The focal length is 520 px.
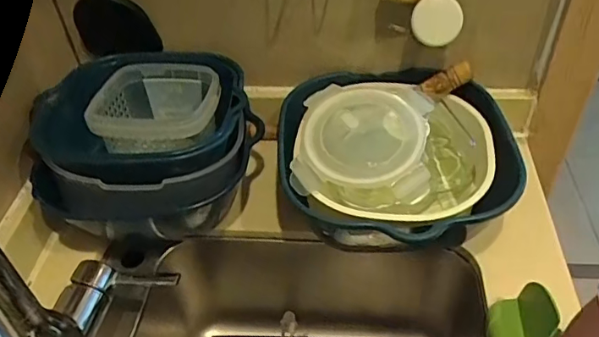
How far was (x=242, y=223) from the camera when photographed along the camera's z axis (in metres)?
0.609

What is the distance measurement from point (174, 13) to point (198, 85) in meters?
0.152

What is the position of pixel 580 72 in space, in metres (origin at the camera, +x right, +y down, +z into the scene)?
(0.342, -0.117, 0.635)

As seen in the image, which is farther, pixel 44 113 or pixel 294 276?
pixel 294 276

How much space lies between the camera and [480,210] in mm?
486

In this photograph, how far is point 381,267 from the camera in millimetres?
728

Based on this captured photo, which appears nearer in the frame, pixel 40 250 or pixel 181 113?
pixel 40 250

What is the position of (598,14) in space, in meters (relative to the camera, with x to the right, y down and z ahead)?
(0.323, -0.166, 0.564)

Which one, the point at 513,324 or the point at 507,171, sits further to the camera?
the point at 507,171

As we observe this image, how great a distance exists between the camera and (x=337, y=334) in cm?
70.9

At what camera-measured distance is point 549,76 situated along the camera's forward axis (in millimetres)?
628

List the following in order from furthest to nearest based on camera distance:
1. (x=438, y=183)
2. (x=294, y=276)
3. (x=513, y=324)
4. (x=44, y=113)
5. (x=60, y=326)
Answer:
(x=294, y=276), (x=438, y=183), (x=44, y=113), (x=513, y=324), (x=60, y=326)

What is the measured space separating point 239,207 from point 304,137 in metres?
0.131

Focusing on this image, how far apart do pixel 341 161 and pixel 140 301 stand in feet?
0.873

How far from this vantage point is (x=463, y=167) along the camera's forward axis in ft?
1.901

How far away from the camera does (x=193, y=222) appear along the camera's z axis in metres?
0.590

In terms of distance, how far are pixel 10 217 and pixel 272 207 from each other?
0.280m

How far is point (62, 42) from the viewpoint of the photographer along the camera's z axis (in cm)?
65.8

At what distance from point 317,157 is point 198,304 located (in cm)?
27.4

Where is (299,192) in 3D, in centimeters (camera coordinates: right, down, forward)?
(0.0, 2.5, 53.3)

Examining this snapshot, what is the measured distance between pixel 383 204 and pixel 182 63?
291 mm

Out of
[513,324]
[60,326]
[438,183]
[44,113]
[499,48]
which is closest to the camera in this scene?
[60,326]

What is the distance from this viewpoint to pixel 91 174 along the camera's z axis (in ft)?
1.682
